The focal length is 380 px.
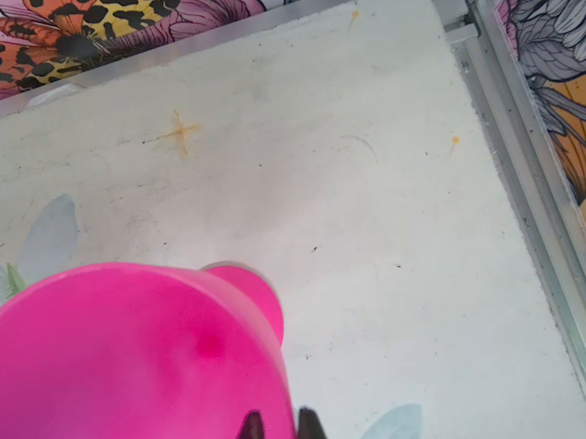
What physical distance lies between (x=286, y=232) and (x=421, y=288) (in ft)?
0.31

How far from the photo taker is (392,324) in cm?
24.9

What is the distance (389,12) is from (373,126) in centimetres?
8.1

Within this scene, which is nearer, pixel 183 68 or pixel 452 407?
pixel 452 407

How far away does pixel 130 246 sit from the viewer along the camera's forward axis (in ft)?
0.82

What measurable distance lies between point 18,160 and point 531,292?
0.36m

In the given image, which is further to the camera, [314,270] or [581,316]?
[581,316]

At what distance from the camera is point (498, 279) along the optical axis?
9.95 inches

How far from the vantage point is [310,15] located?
27.0 cm

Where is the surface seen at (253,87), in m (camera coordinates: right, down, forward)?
(-0.029, -0.087, 0.265)

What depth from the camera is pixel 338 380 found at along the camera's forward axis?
0.24m

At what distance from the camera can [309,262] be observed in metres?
0.25

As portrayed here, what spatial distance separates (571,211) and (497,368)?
5.48 inches

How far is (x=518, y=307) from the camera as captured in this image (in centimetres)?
25.1

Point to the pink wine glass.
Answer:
[113, 401]

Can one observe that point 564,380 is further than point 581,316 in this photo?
No

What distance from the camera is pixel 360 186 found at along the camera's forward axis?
258 mm

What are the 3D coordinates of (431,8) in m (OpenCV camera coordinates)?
(0.100, -0.142, 0.273)
